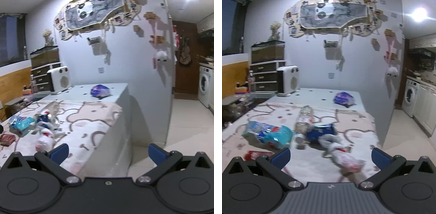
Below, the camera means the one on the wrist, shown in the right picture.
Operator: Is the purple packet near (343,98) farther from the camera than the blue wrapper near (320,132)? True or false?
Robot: true
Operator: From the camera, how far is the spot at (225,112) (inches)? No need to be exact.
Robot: The camera is 32 in from the spot at (225,112).
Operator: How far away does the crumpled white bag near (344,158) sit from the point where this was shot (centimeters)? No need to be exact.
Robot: Roughly 29 cm.
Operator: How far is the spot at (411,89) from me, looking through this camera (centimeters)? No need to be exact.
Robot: Somewhere near 242 cm.
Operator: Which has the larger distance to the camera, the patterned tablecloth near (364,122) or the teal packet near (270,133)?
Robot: The farther one is the patterned tablecloth.
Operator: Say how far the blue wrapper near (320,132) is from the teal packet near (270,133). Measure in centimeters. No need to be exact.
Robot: I'd say 17 cm.
